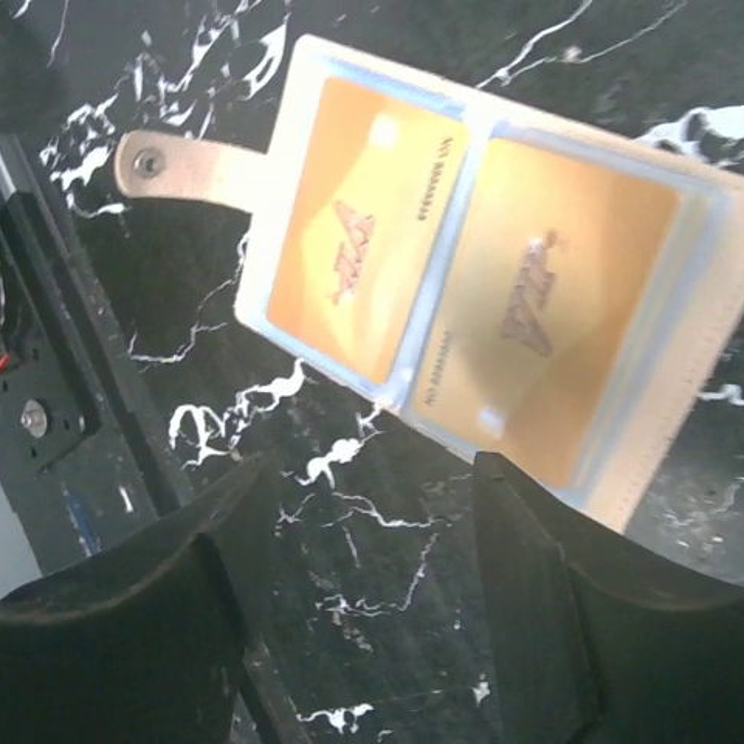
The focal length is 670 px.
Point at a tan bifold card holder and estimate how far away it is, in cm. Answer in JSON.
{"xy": [506, 264], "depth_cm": 18.8}
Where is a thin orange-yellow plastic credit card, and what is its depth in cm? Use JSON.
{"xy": [388, 148], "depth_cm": 20.5}
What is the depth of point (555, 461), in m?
0.190
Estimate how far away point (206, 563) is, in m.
0.095
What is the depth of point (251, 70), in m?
0.238
